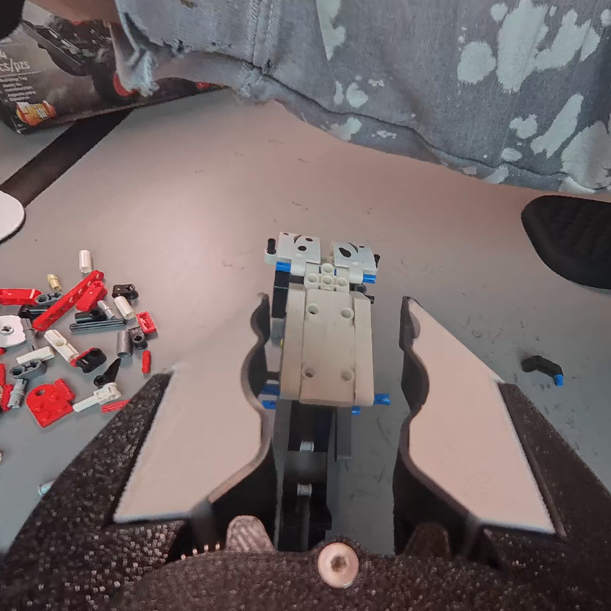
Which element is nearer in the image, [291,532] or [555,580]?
[555,580]

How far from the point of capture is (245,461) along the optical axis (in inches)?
2.75

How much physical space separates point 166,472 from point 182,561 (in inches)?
0.83

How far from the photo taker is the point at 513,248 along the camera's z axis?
358mm

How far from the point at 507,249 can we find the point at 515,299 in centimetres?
7.0

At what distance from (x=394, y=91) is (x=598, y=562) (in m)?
0.20

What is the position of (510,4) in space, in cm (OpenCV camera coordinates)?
(8.8, -12.7, 15.6)

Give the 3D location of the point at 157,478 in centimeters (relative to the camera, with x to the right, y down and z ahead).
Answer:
(-2.8, 3.3, 6.7)

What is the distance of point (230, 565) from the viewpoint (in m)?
0.05

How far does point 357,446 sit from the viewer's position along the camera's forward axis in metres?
0.21

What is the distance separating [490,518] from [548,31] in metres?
0.21

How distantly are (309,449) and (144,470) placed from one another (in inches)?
5.64

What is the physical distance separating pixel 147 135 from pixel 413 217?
0.28 meters

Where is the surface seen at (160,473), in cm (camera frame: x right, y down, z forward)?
(-2.8, 3.3, 6.9)

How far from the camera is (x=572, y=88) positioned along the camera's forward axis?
0.18 metres

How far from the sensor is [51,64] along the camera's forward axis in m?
0.34

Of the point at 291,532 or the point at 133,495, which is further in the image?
the point at 291,532

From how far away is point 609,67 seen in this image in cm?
16.8

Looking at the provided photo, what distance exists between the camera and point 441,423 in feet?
0.25

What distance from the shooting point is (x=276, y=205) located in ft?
1.15
